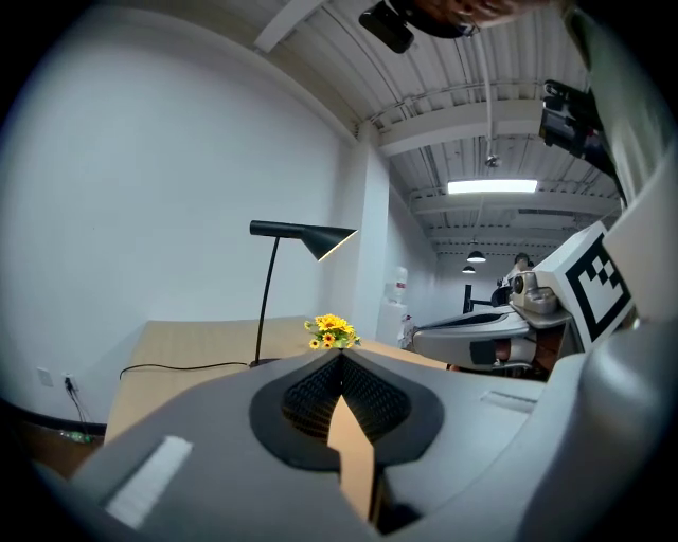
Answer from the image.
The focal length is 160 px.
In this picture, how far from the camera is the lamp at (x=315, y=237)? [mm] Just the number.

416

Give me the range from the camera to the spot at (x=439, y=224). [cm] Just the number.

428.8

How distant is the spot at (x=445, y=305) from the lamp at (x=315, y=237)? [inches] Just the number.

226.6

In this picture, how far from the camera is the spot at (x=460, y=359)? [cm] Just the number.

9.5

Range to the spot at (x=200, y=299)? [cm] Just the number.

65.3

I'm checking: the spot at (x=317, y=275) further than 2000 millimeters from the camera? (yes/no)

no

